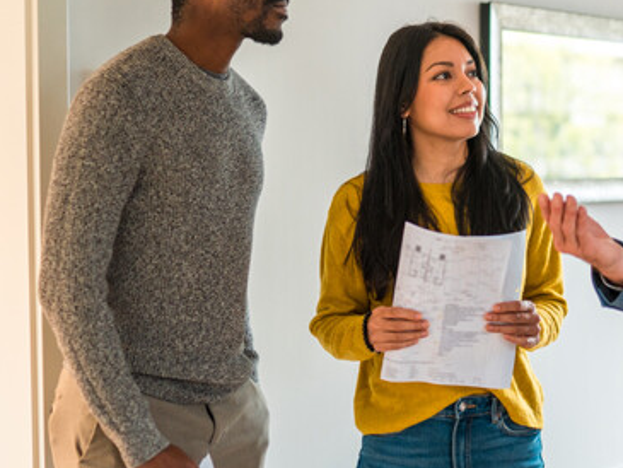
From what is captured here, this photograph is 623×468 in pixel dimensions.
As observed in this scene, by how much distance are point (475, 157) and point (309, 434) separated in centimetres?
95

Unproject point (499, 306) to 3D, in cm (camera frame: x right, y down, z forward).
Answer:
(37, 14, 192)

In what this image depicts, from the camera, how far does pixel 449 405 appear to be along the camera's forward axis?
191 cm

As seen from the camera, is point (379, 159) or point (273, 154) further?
point (273, 154)

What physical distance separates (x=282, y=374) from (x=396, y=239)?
71 cm

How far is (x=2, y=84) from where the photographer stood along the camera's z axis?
7.03 ft

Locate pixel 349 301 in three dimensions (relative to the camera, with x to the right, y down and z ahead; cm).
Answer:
(8, 14, 204)

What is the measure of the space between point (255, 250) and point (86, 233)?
86cm

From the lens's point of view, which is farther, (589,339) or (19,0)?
(589,339)

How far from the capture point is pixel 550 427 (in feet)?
10.6

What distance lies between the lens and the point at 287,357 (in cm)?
256

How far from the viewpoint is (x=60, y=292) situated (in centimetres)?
166

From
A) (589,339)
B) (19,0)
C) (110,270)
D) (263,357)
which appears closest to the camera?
(110,270)

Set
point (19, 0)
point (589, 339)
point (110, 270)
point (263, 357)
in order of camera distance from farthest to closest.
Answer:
1. point (589, 339)
2. point (263, 357)
3. point (19, 0)
4. point (110, 270)

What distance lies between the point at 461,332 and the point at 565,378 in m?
1.52

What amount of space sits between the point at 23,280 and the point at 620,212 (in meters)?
2.26

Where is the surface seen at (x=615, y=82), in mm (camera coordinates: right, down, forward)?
(1109, -554, 3487)

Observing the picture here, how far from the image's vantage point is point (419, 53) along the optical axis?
2.05 meters

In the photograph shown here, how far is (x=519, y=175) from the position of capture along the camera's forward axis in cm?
210

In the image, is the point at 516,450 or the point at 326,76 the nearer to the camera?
the point at 516,450

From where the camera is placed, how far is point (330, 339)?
198cm

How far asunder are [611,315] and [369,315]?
1787 mm

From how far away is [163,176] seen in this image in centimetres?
175
